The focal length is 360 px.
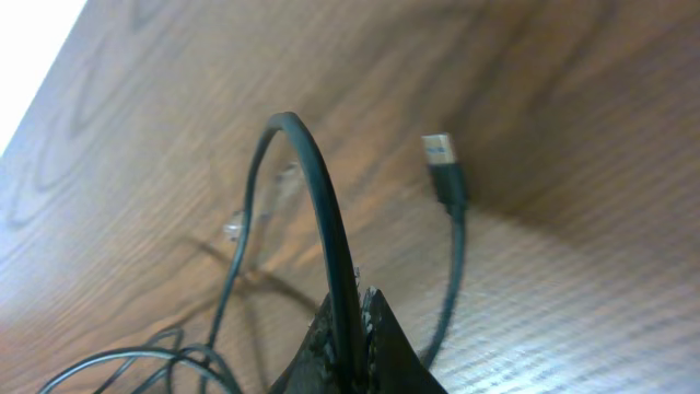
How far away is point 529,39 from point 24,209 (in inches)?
21.36

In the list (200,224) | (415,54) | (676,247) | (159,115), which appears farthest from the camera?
(159,115)

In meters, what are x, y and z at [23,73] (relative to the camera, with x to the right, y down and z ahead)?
(-0.358, -0.135, 0.390)

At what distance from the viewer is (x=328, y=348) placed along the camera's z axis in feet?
0.227

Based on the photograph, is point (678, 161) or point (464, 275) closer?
point (678, 161)

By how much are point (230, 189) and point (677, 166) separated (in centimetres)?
22.3

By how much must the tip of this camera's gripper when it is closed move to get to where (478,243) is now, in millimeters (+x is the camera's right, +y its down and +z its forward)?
(57, -14, 59)

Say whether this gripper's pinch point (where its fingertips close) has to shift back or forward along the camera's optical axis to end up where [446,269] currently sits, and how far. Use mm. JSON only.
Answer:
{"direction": "forward", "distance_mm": 66}

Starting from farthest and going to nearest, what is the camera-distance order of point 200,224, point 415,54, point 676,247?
point 200,224 → point 415,54 → point 676,247

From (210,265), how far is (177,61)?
15.7 cm

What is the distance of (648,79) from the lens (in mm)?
125

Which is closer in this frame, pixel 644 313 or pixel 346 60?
pixel 644 313

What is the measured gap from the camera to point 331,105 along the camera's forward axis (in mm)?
195

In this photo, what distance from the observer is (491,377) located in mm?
149

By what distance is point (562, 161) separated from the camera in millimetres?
138

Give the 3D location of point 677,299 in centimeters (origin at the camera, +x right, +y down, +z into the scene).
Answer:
(11.3, 3.5, 12.0)

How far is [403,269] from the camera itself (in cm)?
17.1

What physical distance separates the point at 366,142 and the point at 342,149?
15 millimetres

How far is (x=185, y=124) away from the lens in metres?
0.263

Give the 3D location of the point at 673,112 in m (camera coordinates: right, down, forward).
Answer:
(0.113, -0.029, 0.122)

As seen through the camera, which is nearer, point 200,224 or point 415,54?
point 415,54

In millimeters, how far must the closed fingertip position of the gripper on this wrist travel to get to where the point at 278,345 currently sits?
135

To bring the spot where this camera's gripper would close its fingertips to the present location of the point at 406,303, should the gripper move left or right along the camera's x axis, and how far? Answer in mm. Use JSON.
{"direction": "right", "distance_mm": 29}

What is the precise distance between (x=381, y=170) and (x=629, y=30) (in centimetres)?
11.0

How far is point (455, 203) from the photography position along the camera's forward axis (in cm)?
15.9

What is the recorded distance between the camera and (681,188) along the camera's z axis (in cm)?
12.0

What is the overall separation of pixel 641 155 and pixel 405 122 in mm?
93
